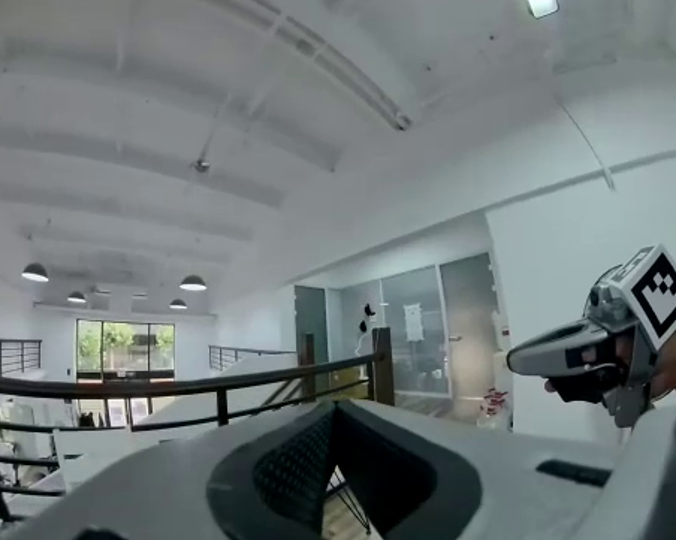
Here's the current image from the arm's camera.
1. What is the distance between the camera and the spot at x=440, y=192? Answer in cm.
210.5
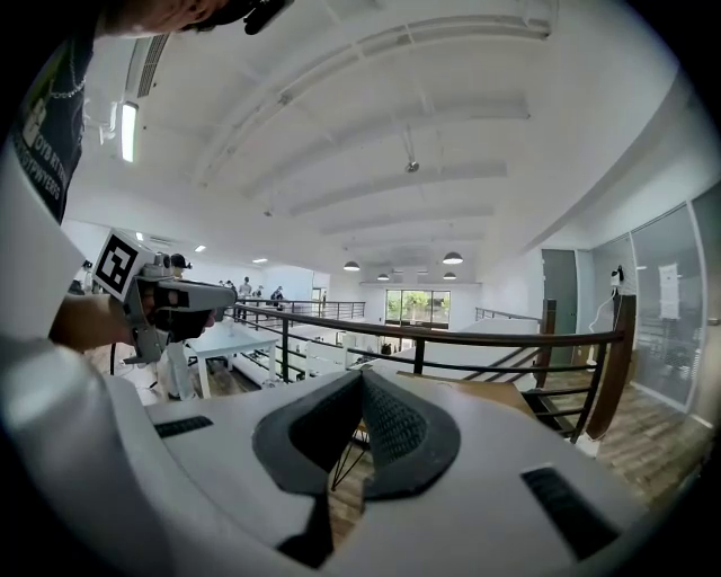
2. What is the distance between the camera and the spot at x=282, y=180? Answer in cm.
326.5
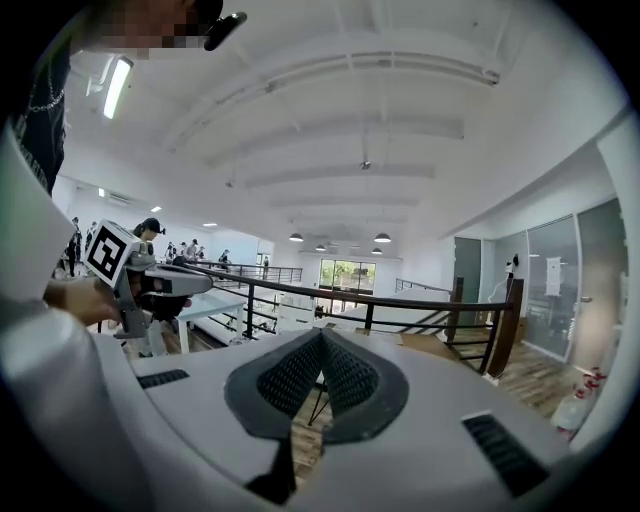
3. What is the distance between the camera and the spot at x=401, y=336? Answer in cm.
110.2
